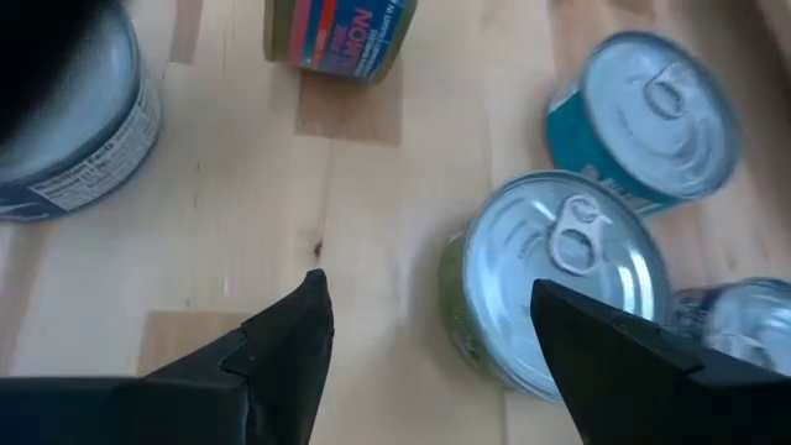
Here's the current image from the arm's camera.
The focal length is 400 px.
> In this wrist-cam shot, is the silver-lidded tin at <78, 146> on the left or the right side of the fingers? Answer in a sentence.
It's left for the silver-lidded tin at <78, 146>.
> The silver lid at <556, 230> is to the right of the end effector, true? Return a boolean.
true
> if the hand moves 5 cm straight ahead, does it still fall short of the silver-lidded tin at <78, 146>
Return a boolean.
false
> vertical offset of the silver-lidded tin at <78, 146> from the tool axis in the gripper's own frame? Tell me briefly.
Just 3.6 cm up.
> How far above or below the gripper's pointing line is the silver lid at <556, 230> in the wrist camera image? Tell me briefly.
Estimate: 0.1 cm up.
